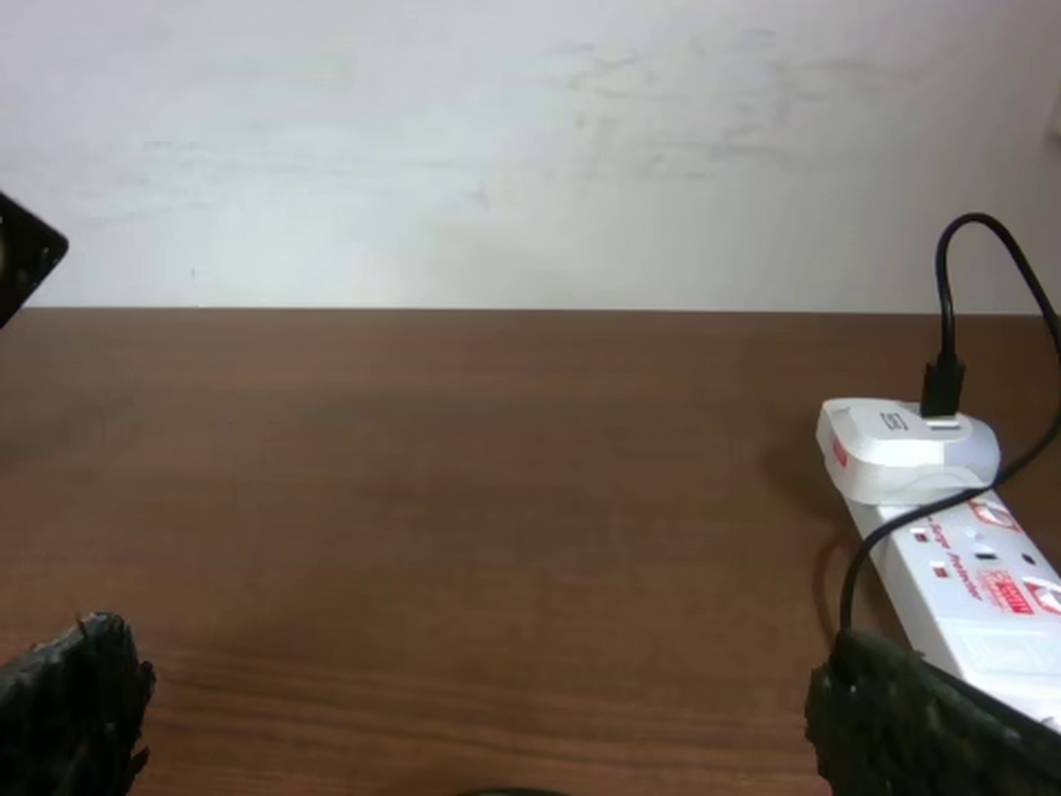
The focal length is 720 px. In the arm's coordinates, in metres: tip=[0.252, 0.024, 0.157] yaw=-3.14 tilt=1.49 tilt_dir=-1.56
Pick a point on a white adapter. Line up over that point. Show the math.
White adapter: at (995, 622)
Where the gripper would land: below the image
Gap right in the image ~ 0.188 m
Gap up in the image ~ 0.133 m
Image right, in the arm's axes = (cos(yaw), sin(yaw)) = (cos(-3.14), sin(-3.14)) = (-1.000, -0.002)
Image up, in the arm's axes = (-sin(yaw), cos(yaw)) = (0.002, -1.000)
Move = gap right * image right + gap up * image up = 0.188 * (-1.000, -0.002) + 0.133 * (0.002, -1.000) = (-0.188, -0.133) m
Goal = tip + move = (0.252, 0.024) + (-0.188, -0.133) = (0.064, -0.109) m
Length of the move = sqrt((-0.188)**2 + (-0.133)**2) = 0.230 m
Lined up to begin with (within 0.02 m)? 0.230 >= 0.02, so no
